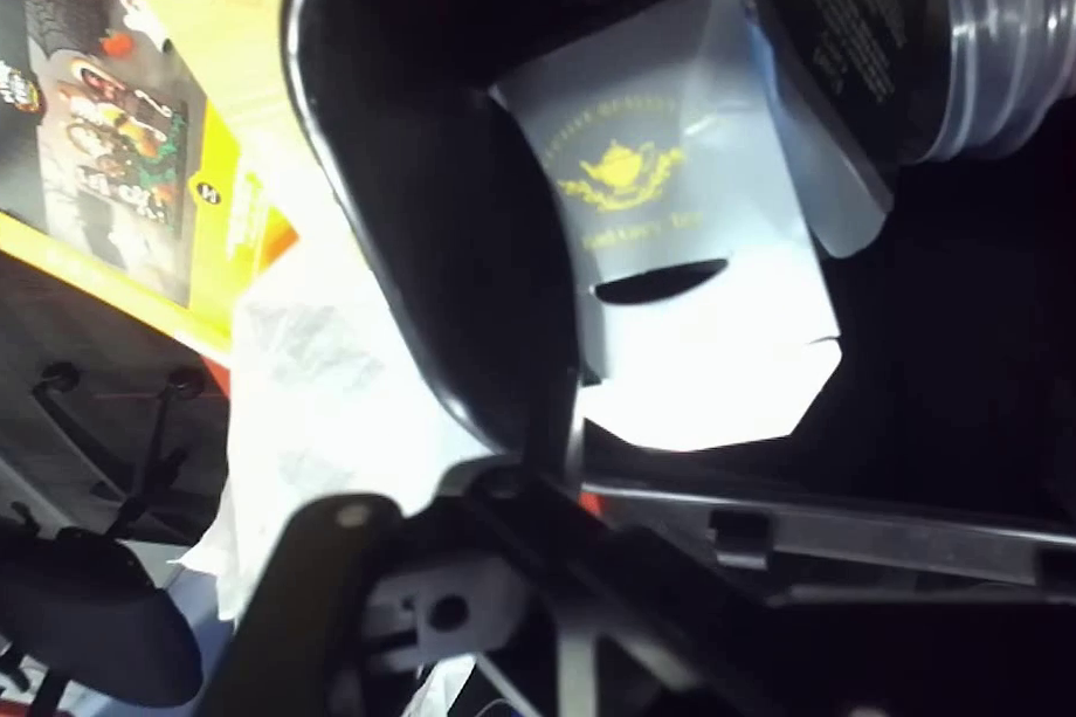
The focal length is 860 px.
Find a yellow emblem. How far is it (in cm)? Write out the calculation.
Location: (632, 171)
Edges: (608, 148), (641, 203)
Apparent size = √((641 − 608)² + (203 − 148)²) = 64 px
True size ≈ 1.2 cm
Depth = focal length × true size / apparent size = 860 × 1.2 / 64 = 16.1 cm
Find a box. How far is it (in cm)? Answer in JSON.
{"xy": [128, 198], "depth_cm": 63.3}
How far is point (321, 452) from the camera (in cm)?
53.0
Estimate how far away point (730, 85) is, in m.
0.147
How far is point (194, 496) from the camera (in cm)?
218.1
